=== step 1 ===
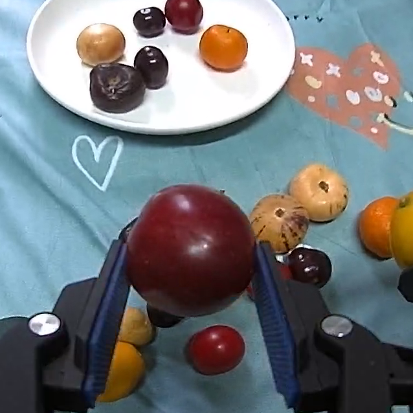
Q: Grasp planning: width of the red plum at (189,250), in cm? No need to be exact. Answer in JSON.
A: {"value_cm": 4}
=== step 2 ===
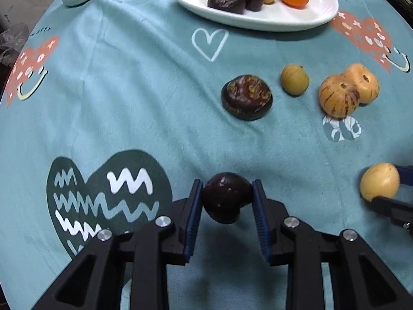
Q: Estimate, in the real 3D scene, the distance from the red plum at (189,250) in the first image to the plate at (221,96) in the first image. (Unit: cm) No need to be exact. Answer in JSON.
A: {"value_cm": 26}
